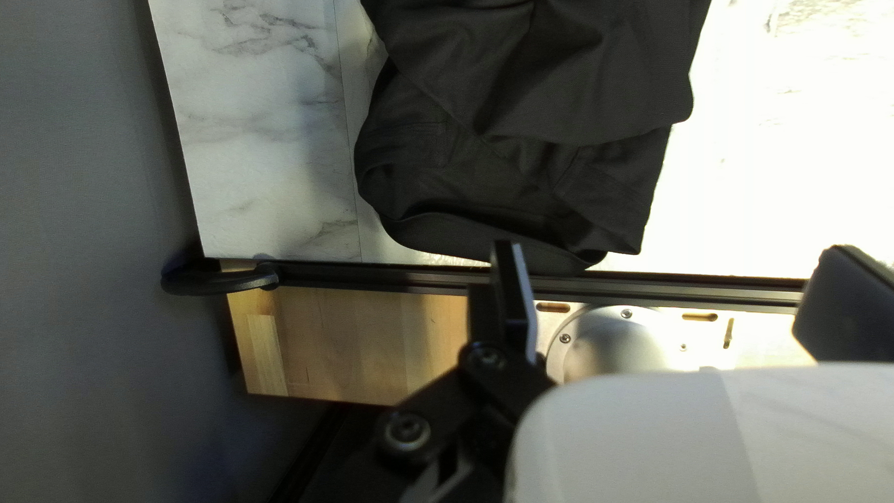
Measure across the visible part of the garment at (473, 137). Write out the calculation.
Actual span ~ 21.5 cm
Edges: (358, 137), (667, 137)
Span in pixels = 667 - 358 = 309 px
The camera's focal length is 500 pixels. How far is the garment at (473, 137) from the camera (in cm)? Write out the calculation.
Depth = focal length * actual span / span in pixels = 500 * 21.5 / 309 = 34.8 cm
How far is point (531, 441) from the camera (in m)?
0.07
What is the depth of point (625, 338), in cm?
37.8
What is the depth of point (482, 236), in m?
0.39
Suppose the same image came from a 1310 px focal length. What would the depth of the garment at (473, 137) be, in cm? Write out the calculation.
Depth = focal length * actual span / span in pixels = 1310 * 21.5 / 309 = 91.1 cm
